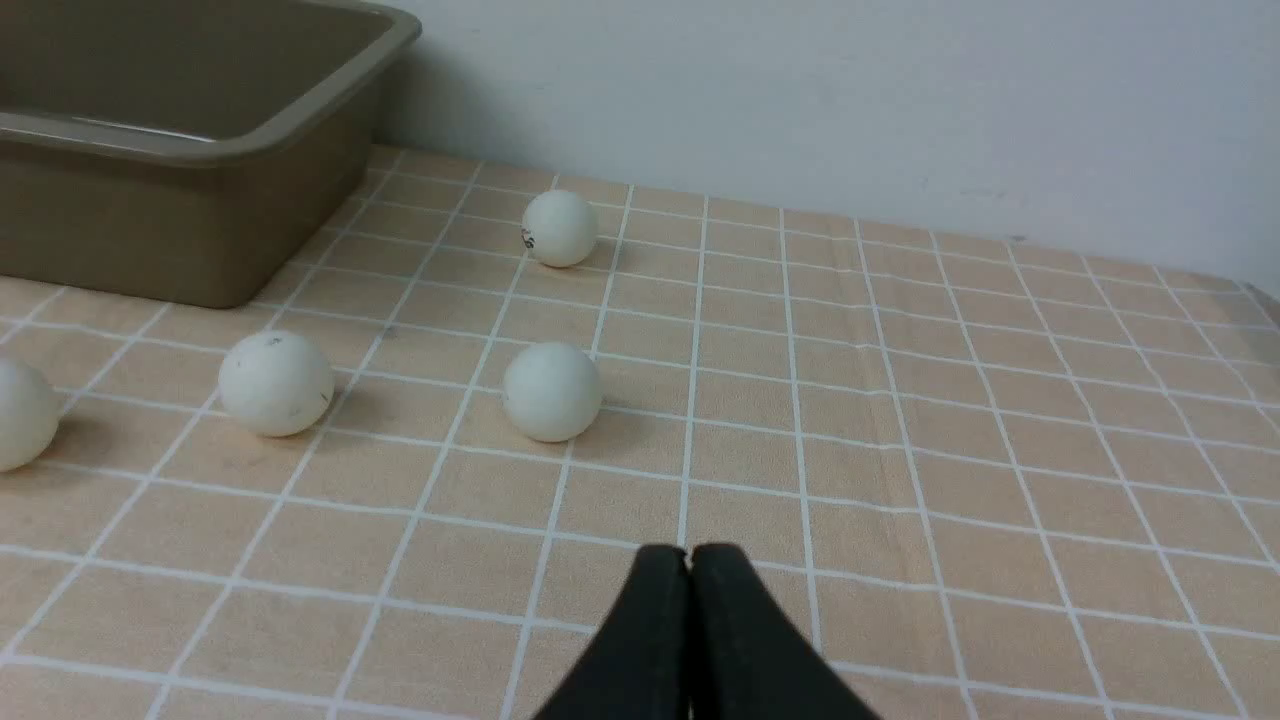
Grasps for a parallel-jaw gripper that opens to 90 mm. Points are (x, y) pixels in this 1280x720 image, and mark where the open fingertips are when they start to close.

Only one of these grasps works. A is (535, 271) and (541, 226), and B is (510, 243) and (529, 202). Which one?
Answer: A

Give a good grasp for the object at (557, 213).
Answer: [[503, 264], [610, 234]]

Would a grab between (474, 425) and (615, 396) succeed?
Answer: Yes

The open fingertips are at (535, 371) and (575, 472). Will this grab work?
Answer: Yes

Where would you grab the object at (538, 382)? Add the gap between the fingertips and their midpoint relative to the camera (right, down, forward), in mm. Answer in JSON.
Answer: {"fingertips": [[465, 422], [636, 422]], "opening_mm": 68, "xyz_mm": [-43, 18, 364]}

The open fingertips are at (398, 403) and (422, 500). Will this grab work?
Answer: No

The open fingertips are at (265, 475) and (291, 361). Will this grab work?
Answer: Yes

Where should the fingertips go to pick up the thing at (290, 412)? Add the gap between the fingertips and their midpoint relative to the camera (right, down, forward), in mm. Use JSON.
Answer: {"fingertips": [[297, 475], [340, 364]], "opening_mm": 68, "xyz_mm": [-130, 15, 348]}

